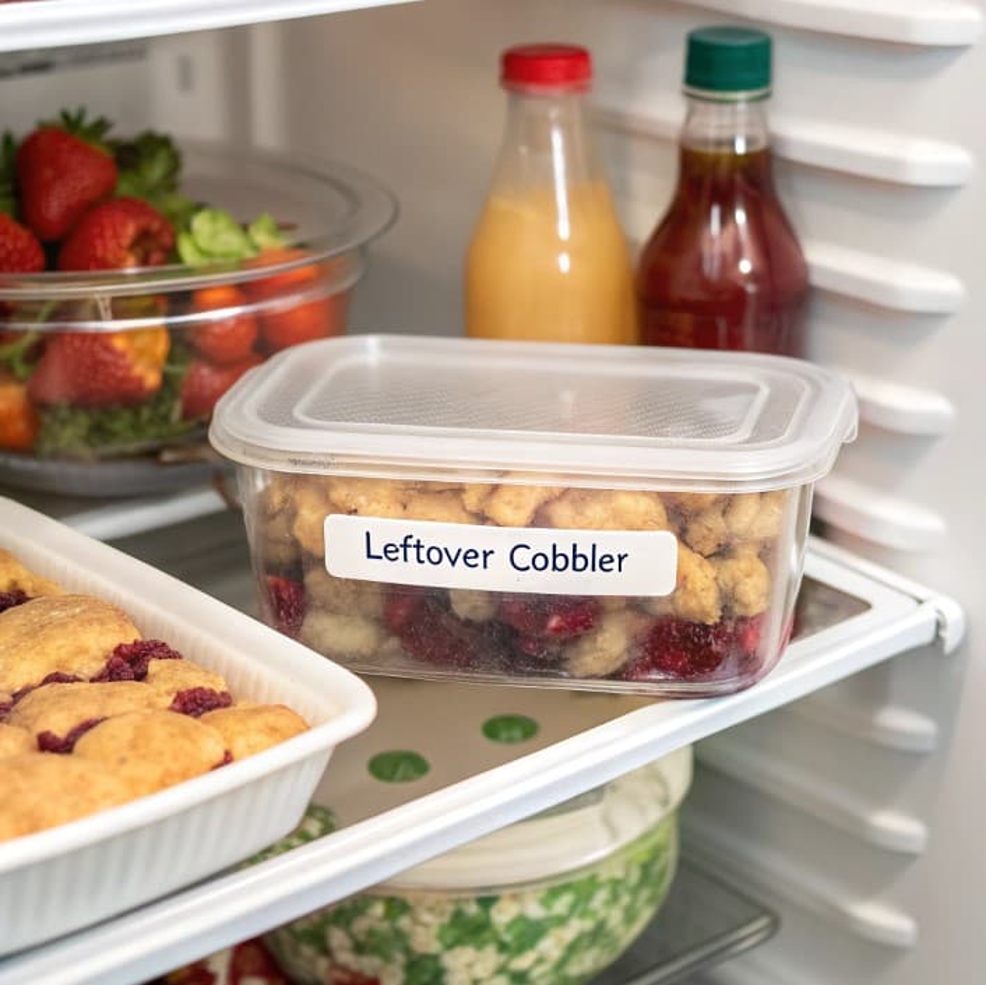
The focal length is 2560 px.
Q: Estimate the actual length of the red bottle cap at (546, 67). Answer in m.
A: 0.036
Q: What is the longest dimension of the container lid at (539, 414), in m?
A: 0.225
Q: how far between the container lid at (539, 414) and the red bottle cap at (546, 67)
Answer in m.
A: 0.163
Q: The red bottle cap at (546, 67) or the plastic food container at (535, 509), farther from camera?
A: red bottle cap
